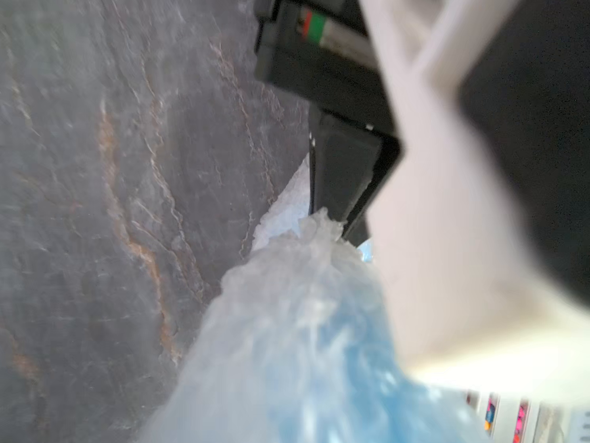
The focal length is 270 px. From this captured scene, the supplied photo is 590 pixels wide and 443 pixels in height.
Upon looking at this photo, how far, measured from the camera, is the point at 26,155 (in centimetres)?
19.7

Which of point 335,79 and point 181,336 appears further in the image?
point 181,336

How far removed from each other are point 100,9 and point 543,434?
0.460 metres

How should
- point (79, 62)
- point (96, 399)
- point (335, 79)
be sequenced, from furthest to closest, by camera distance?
point (96, 399), point (79, 62), point (335, 79)

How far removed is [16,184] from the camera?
199mm

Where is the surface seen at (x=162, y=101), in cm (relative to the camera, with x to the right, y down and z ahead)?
(-9.0, -7.7, 19.3)

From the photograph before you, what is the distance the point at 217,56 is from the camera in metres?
0.189

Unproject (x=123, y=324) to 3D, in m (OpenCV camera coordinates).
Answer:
(-0.123, 0.070, 0.208)

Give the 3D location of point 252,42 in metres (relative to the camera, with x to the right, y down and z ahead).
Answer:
(-0.028, -0.116, 0.188)

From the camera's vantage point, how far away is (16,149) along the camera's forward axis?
0.197m

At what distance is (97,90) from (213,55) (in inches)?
3.15

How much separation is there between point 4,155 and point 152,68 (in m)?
0.113

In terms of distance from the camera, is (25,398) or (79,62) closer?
(79,62)

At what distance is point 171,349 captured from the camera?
0.686ft

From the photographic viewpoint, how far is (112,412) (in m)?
0.214

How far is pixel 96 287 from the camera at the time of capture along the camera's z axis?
20.5 cm

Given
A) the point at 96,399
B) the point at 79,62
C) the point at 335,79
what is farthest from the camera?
the point at 96,399

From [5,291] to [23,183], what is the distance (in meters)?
0.072

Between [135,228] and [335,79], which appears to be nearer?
[335,79]

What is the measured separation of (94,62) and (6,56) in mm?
53

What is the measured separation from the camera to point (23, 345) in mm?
210

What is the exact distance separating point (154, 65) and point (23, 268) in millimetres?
160

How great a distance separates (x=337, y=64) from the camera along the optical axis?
7.3cm
